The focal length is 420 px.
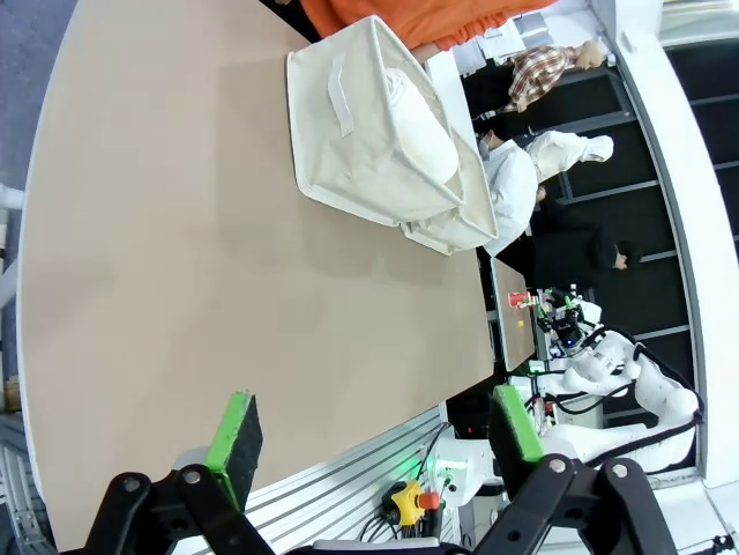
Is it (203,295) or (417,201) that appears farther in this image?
(417,201)

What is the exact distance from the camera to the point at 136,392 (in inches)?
10.24

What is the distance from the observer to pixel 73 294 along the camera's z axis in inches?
9.08

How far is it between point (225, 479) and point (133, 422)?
20.5 centimetres

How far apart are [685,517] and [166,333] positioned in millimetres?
4539

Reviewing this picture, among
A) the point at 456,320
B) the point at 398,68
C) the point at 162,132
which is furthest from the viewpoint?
the point at 456,320

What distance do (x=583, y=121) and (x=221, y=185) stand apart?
4.871 m

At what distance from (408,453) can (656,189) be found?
4336 millimetres

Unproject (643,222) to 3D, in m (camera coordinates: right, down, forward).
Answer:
(2.953, -0.664, 3.778)

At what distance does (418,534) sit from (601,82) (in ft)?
16.447

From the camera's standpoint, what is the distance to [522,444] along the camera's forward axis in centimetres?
10.5

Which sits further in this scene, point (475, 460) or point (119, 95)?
point (475, 460)

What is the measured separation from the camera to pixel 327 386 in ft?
1.522

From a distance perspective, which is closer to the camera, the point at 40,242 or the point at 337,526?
the point at 40,242

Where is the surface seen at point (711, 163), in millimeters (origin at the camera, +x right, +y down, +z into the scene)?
(3536, -1243, 3124)

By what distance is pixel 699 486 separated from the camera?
9.943 feet

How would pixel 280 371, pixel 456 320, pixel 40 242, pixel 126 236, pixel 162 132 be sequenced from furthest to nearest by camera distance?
pixel 456 320
pixel 280 371
pixel 162 132
pixel 126 236
pixel 40 242

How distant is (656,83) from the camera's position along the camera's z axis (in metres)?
3.368

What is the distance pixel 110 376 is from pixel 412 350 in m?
0.516

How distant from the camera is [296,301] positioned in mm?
447

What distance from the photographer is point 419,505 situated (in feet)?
2.532

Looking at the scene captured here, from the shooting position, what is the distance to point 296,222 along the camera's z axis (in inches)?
18.69

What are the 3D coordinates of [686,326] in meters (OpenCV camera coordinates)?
(3.374, 0.444, 3.515)
